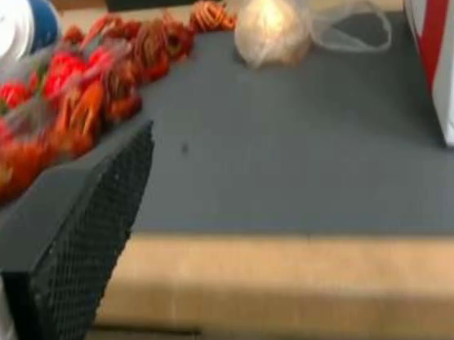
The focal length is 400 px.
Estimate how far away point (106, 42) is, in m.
0.439
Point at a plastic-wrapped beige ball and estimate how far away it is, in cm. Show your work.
Location: (271, 31)
Endpoints: (236, 27), (307, 27)
Size in the image = 307 - 236 = 71 px
Physical size: about 7.7 cm
Distance from the camera = focal length * physical size / size in the image = 400 * 7.7 / 71 = 43.4 cm
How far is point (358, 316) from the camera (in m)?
0.184
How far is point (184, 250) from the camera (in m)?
0.217
